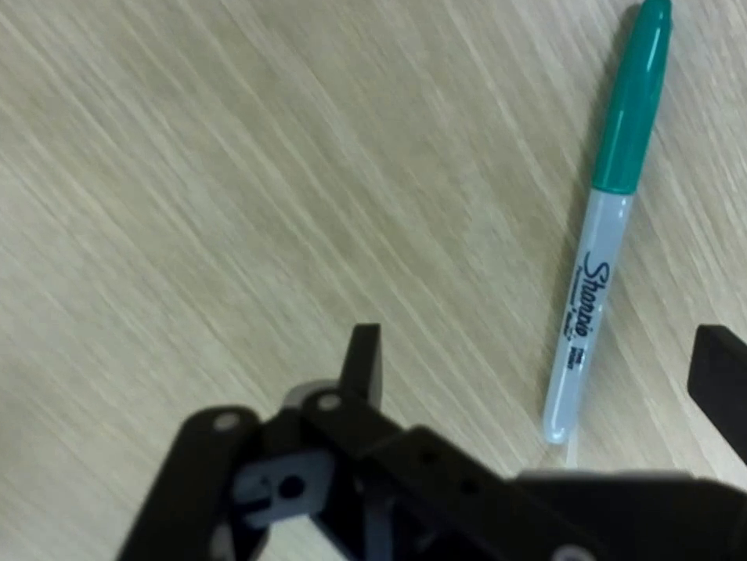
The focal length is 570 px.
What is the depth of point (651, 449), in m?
0.205
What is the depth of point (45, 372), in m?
0.181
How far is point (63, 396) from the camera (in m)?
0.184
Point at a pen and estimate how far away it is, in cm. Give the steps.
Location: (636, 93)
Opposite edges: (585, 214), (626, 224)
Apparent span = √((626 - 585)² + (224 - 214)²) = 42 px
Actual span ≈ 1.2 cm
Depth = focal length × actual span / apparent span = 570 × 1.2 / 42 = 16.3 cm
